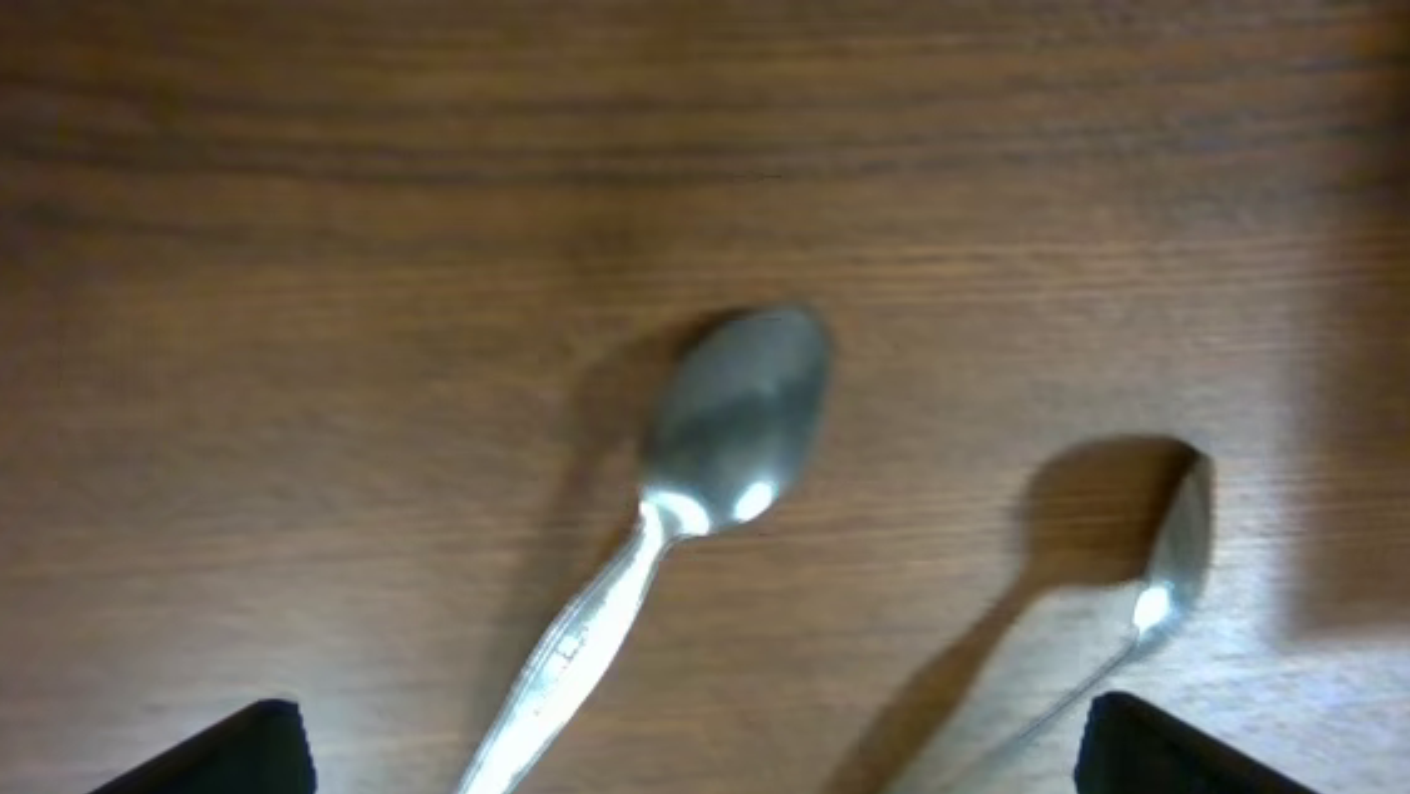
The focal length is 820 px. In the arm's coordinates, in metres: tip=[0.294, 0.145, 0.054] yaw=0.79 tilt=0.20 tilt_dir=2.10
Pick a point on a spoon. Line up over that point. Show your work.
Spoon: pixel (740, 409)
Going straight down, the gripper lands at: (679, 542)
Error right in the image ≈ 0.011 m
Error up in the image ≈ 0.028 m
Image right, in the arm's axes = (cos(yaw), sin(yaw)) = (cos(0.79), sin(0.79)) = (0.704, 0.710)
Image up, in the arm's axes = (-sin(yaw), cos(yaw)) = (-0.710, 0.704)
Move = error right × image right + error up × image up = 0.011 × (0.704, 0.710) + 0.028 × (-0.710, 0.704) = (-0.012, 0.028) m
New position = tip + move = (0.294, 0.145) + (-0.012, 0.028) = (0.282, 0.173) m
Length of the move = √((-0.012)² + 0.028²) = 0.030 m
Lined up before moving (within 0.02 m)? 0.030 ≥ 0.02, so no
